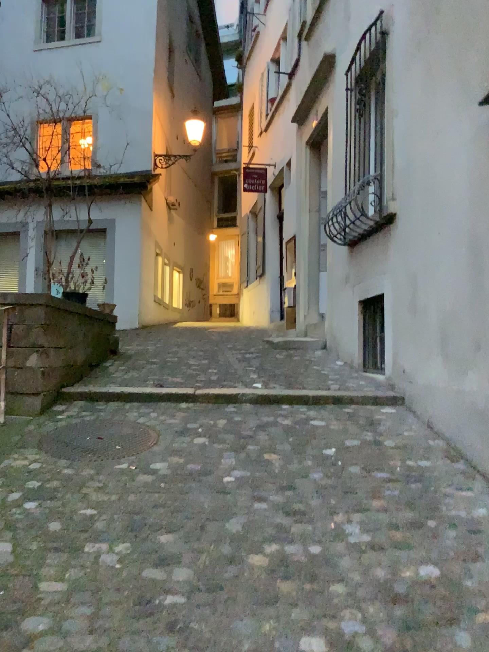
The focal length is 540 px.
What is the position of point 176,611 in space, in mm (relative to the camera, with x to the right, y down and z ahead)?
(-234, 1008, 1864)

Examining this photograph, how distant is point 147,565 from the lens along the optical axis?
2.11 m

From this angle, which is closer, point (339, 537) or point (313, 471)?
point (339, 537)

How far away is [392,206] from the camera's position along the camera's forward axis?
4711 mm

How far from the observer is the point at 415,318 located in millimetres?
4152

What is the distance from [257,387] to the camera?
4684 millimetres

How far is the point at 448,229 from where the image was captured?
3469mm

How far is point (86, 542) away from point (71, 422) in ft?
5.07

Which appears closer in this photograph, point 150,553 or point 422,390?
point 150,553

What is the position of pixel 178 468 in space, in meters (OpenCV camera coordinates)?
(-0.37, 0.84, 3.03)

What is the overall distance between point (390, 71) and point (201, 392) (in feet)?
10.4

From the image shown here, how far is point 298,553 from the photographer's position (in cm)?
228

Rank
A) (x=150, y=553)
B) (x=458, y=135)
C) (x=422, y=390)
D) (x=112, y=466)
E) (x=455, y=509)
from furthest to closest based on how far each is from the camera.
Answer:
(x=422, y=390) > (x=458, y=135) > (x=112, y=466) > (x=455, y=509) > (x=150, y=553)

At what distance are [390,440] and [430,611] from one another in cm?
172

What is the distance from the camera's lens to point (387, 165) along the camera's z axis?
15.6 ft

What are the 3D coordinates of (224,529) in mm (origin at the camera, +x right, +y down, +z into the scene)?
(-86, 943, 2418)

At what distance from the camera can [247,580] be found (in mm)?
2066

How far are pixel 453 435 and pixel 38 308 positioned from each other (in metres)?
3.02

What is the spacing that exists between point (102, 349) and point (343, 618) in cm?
358

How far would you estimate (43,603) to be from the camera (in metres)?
1.85

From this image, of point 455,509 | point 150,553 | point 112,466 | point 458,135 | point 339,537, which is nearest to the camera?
point 150,553

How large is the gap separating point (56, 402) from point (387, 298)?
9.79 ft
